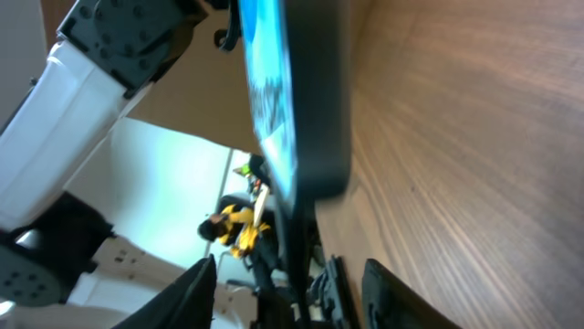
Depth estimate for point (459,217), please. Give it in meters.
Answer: 0.295 meters
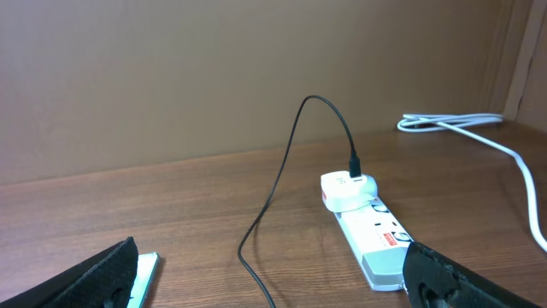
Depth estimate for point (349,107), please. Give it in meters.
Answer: 0.611 meters
